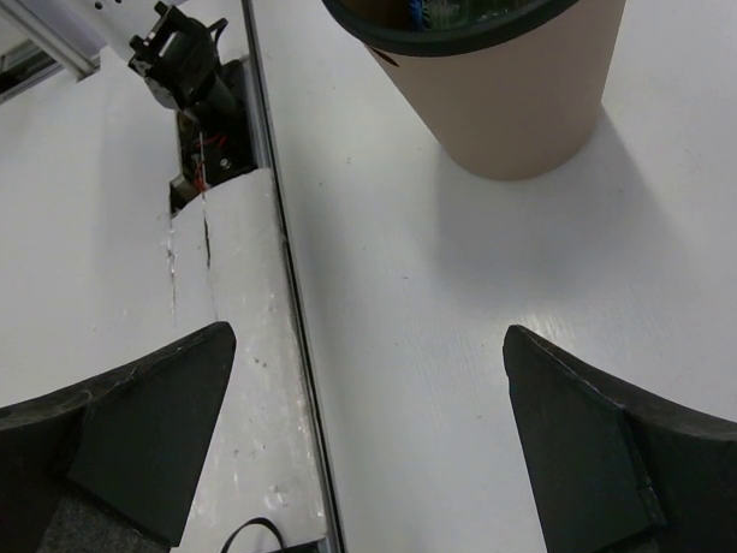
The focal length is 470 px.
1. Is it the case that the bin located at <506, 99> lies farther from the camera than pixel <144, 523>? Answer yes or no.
yes
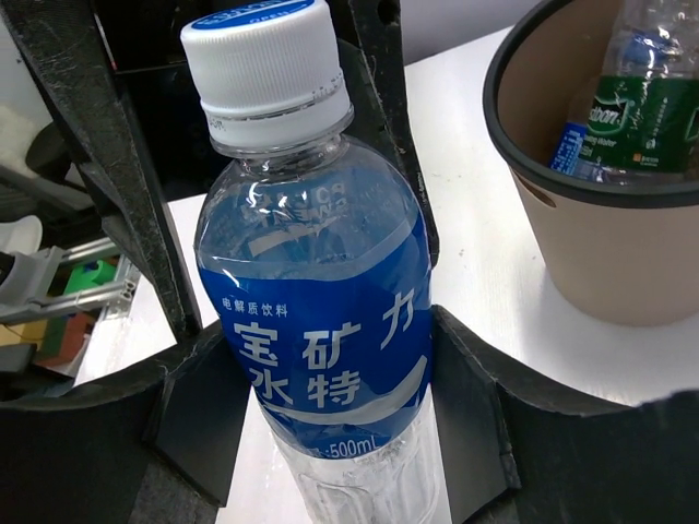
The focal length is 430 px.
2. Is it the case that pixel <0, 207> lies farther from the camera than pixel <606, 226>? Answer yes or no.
yes
